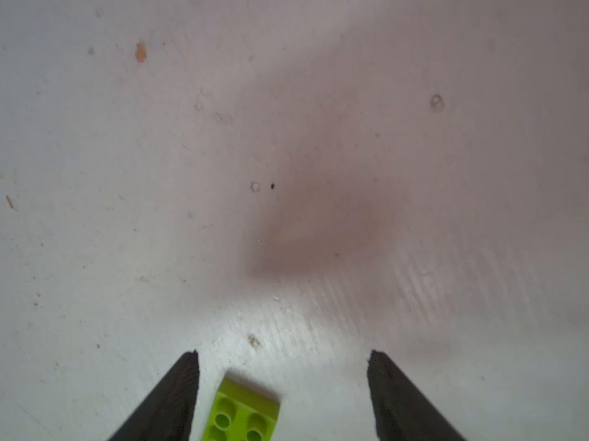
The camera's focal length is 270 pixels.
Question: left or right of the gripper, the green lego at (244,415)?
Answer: Going by the photo, left.

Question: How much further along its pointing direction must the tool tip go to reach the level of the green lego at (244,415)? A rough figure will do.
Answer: Around 1 centimeter forward.

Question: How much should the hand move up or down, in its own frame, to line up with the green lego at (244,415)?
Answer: It's 0.048 m down in the gripper's frame.

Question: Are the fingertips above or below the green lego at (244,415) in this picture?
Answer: In the picture, the fingertips are above the green lego at (244,415).

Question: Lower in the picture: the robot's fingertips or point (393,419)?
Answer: In the picture, point (393,419) appears lower than the robot's fingertips.

